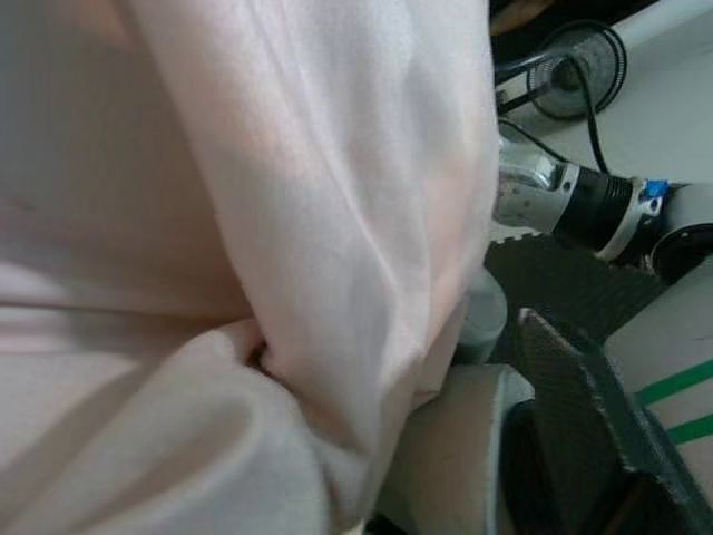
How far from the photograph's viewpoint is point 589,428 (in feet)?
0.25

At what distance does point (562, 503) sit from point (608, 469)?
16 mm

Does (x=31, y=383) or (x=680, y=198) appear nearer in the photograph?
(x=31, y=383)

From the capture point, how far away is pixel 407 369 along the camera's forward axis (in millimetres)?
94

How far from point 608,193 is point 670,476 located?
302mm

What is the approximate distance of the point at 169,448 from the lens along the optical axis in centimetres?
6.4

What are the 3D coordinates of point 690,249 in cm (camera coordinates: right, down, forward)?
(21.1, -1.0, 29.0)

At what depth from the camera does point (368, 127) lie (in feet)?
0.28

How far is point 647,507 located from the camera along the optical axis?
0.211ft

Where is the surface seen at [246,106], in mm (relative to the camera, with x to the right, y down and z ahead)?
(-16, -22, 63)

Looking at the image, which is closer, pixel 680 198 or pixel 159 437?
pixel 159 437

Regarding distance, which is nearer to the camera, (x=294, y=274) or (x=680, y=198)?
(x=294, y=274)

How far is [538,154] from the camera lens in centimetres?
33.4

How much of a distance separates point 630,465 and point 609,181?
0.31m

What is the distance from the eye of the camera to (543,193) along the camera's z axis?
329 mm

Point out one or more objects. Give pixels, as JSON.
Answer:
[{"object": "fan", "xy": [570, 74]}]

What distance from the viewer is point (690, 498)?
6.1cm
